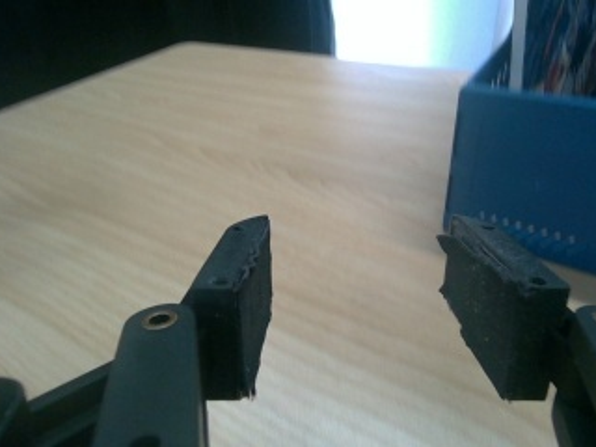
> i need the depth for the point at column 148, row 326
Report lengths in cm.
7 cm
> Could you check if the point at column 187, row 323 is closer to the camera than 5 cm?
Nope
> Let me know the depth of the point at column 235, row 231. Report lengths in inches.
4 in
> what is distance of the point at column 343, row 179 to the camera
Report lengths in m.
0.30 m
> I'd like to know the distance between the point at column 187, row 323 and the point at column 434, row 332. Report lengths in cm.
15 cm
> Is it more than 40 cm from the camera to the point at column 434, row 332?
Nope
